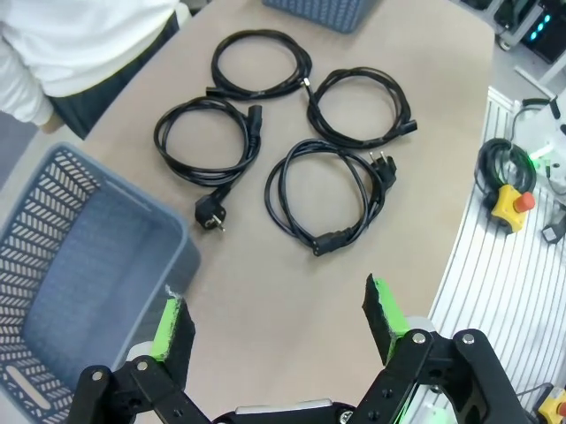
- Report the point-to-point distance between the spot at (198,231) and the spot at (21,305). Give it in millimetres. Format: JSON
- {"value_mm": 303}
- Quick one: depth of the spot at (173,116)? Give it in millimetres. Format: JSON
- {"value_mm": 465}
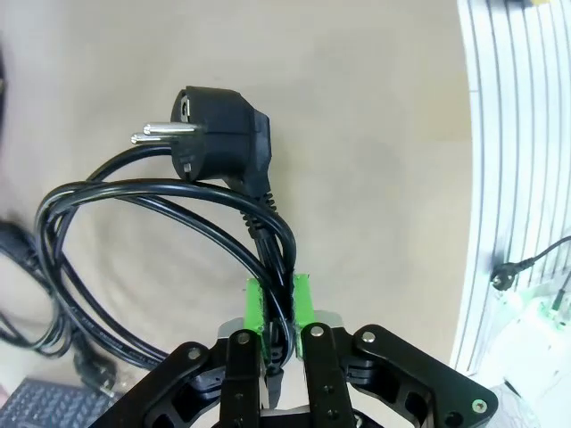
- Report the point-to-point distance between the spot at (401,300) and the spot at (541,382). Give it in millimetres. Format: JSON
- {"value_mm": 337}
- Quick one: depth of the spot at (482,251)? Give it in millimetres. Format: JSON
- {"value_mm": 387}
